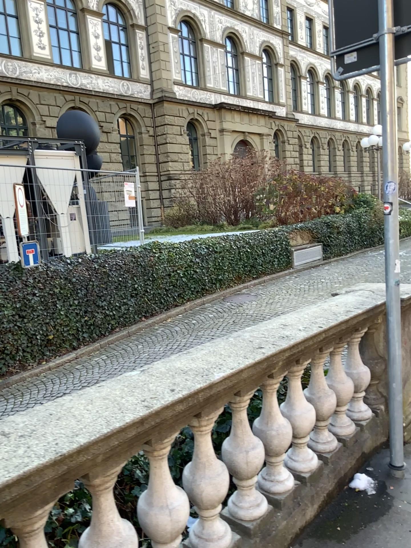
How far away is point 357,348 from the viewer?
310cm

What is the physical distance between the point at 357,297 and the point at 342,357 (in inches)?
15.4

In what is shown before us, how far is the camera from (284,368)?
224 cm

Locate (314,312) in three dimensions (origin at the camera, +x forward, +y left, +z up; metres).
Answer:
(2.48, -0.60, -0.24)

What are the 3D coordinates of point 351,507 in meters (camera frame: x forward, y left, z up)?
(2.48, -0.80, -1.31)

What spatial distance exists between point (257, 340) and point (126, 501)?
0.84 metres

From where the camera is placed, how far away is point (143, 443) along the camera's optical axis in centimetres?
159

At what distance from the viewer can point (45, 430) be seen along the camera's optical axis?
1.24 metres

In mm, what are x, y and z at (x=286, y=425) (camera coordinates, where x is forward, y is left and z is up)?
(2305, -419, -805)

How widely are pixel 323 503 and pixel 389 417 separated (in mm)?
667

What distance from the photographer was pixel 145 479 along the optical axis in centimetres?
205

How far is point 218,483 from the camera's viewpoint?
187 centimetres

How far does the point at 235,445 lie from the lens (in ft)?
6.64

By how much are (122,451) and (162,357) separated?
0.42 metres

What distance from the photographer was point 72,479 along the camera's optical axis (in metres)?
1.34

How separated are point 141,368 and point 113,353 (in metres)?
0.25

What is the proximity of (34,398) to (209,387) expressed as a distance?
1.96 ft

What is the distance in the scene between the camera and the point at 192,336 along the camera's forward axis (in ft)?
6.82
